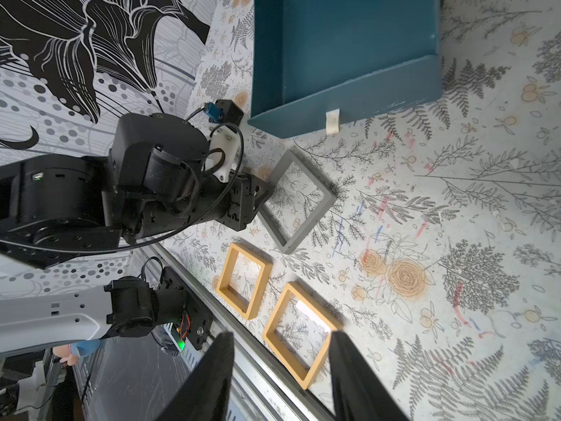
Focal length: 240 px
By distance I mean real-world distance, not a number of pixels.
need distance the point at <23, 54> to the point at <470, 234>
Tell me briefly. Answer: I get 786 millimeters.
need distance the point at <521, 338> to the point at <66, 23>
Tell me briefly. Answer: I get 844 millimeters.
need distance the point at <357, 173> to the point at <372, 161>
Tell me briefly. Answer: I get 24 millimeters.
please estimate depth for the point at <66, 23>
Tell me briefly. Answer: Its depth is about 482 millimeters.
